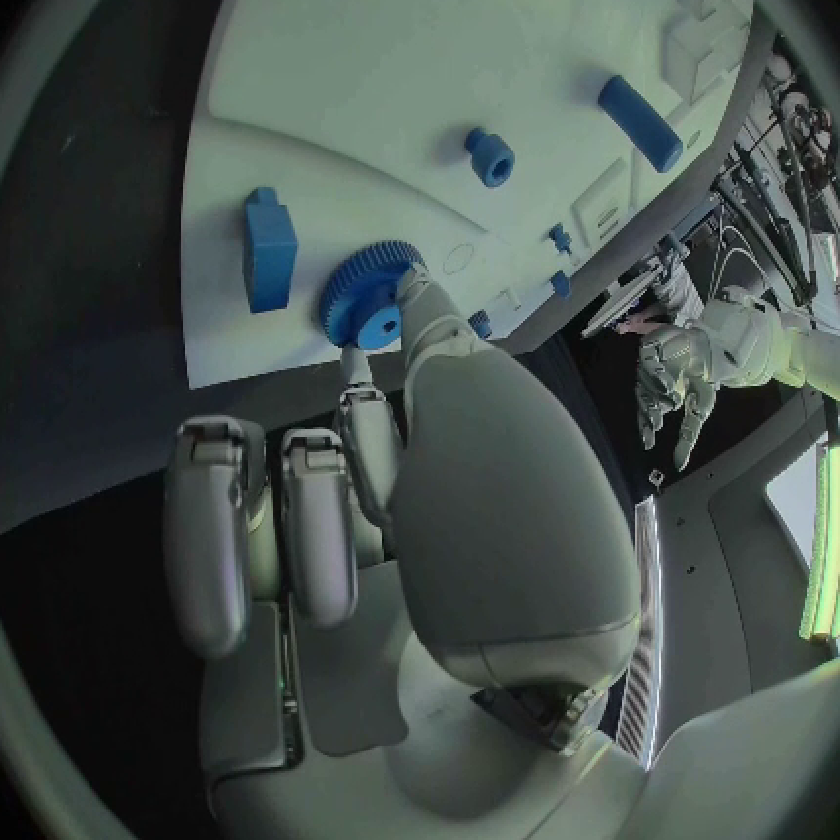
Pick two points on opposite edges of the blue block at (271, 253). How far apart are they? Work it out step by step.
Actual span ≈ 3.0 cm
Edges: (271, 187), (271, 309)
Span in pixels = 309 - 187 = 122 px
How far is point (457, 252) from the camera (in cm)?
14.9
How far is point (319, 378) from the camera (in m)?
0.193
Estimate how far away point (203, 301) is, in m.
0.078
